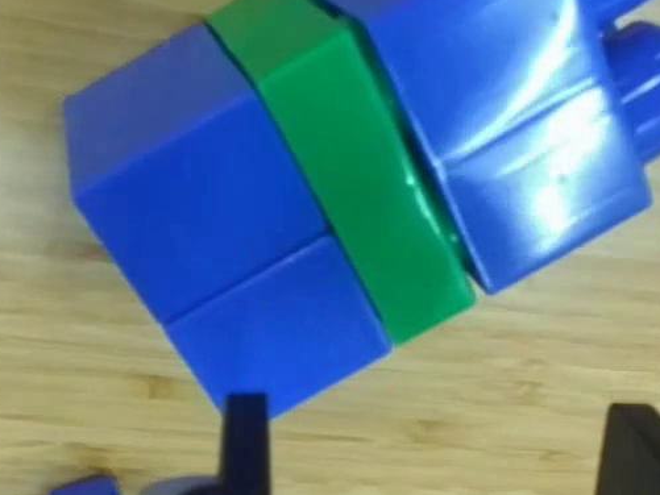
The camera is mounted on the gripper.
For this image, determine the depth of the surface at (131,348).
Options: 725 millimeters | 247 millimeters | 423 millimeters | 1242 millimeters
247 millimeters
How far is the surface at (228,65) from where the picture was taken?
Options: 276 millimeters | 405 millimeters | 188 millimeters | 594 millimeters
188 millimeters
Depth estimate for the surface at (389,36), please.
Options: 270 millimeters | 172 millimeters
172 millimeters
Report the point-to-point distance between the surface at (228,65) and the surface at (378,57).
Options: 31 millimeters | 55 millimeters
31 millimeters
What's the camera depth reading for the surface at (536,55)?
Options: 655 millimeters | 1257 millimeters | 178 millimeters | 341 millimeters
178 millimeters
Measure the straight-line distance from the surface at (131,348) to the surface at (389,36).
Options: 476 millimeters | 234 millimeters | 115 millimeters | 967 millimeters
115 millimeters
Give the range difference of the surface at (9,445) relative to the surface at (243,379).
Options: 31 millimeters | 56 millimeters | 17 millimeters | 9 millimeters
56 millimeters
